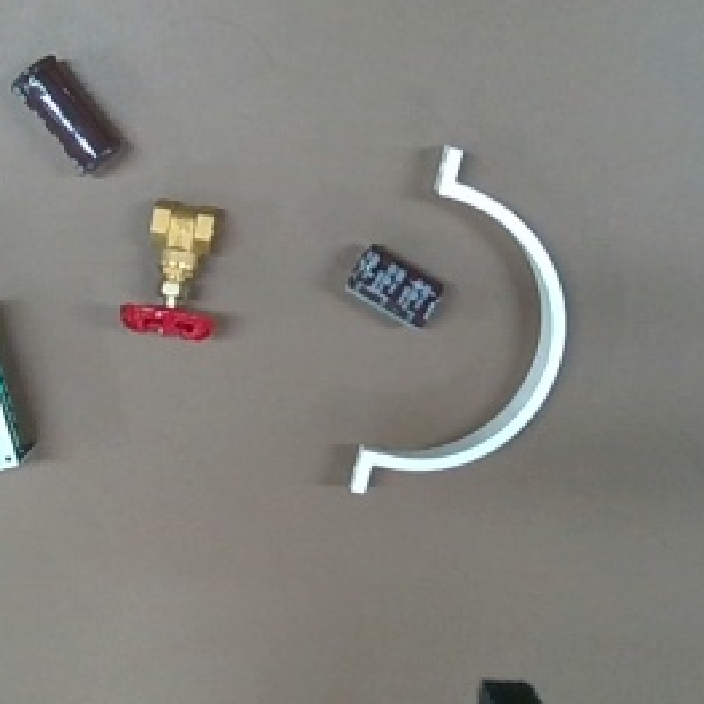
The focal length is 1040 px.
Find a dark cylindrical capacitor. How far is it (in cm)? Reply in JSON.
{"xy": [52, 92], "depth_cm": 55.4}
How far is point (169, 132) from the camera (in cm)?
57.8
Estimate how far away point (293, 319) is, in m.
0.595
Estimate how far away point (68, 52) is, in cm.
57.2
